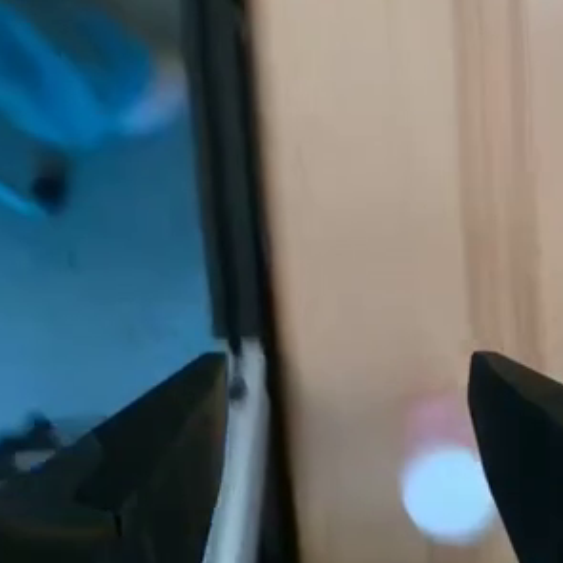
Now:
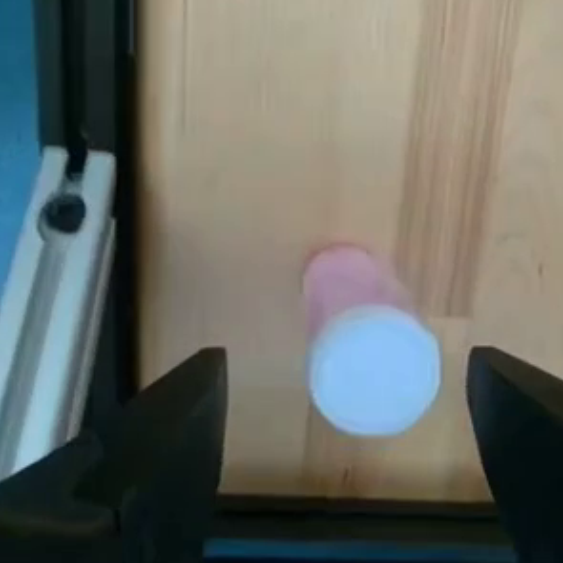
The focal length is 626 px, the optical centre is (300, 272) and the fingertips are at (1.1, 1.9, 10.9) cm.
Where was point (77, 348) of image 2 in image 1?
[248, 508]
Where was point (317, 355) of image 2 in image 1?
[408, 483]
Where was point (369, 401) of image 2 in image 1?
[453, 508]
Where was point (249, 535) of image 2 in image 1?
out of view
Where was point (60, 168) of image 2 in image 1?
[229, 359]
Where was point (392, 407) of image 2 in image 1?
[466, 518]
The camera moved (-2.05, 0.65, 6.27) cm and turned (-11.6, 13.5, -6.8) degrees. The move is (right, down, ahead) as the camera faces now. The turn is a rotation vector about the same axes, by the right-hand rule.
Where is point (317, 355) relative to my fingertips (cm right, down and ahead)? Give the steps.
In image 1: (408, 483)
Lens distortion: small
Without the rotation = (408, 483) rotated by (11.6, -13.5, 6.8) degrees = (241, 350)
Parallax in x = 241 - 317 = -76 px
Pixels from centre = 241 - 300 = -59 px
Depth = (focal length * move right - pixels from centre * move ahead) / parallax = (626 * (-2.05) - (-59) * 6.27) / (-76) = (-1283.3 - (-369.93)) / (-76) = -913.37 / (-76) = 12.0 cm
Right of the camera = (x - centre x) * depth / focal length = (317 - 300) * 12.0 / 626 = 0.3 cm
Down from the camera = (y - centre y) * depth / focal length = (355 - 272) * 12.0 / 626 = 1.6 cm
From the fingertips = (right, down, depth) - fingertips = (0.3, 1.6, 12.0) - (1.1, 1.9, 10.9) = (-0.8, -0.3, 1.1) cm
If I closed now, would that point be between the fingertips? maybe
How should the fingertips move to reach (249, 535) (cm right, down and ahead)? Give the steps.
In image 1: out of view, so can't triangulate
Estimated depth ~ 18.6 cm
Right of the camera = (x - centre x) * depth / focal length = (249 - 300) * 18.6 / 626 = -1.5 cm
Down from the camera = (y - centre y) * depth / focal length = (535 - 272) * 18.6 / 626 = 7.8 cm
From the fingertips = (right, down, depth) - fingertips = (-1.5, 7.8, 18.6) - (1.1, 1.9, 10.9) = (-2.6, 5.9, 7.7) cm
If I closed now, would that point be between the fingertips? no
